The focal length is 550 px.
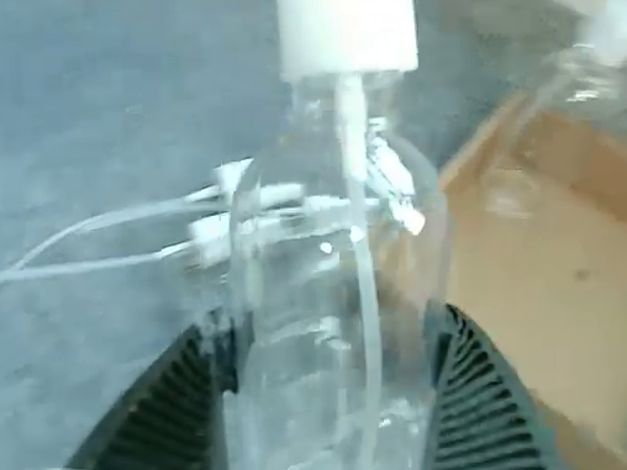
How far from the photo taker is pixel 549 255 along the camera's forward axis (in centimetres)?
29.0

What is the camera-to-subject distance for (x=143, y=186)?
0.299 metres

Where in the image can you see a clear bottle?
(338,211)

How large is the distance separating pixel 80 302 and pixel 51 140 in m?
0.104

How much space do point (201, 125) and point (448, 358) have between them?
253 millimetres

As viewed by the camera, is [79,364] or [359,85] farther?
[79,364]

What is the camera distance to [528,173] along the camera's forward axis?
1.031 ft

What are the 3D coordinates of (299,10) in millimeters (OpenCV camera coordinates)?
(-3, -41, 101)

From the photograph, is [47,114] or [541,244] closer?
[541,244]

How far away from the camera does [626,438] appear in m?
0.238

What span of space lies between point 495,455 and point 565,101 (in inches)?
7.97

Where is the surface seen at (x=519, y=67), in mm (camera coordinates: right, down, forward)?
(144, -117, 377)

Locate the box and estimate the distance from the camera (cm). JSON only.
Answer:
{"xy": [617, 272], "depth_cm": 28.6}

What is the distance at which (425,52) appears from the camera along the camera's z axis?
1.242ft

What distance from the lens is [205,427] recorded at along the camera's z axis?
9.5 cm

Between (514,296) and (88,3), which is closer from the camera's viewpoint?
(514,296)

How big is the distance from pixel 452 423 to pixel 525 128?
0.736ft

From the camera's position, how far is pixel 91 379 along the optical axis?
242 mm

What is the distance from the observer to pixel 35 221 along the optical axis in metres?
0.283
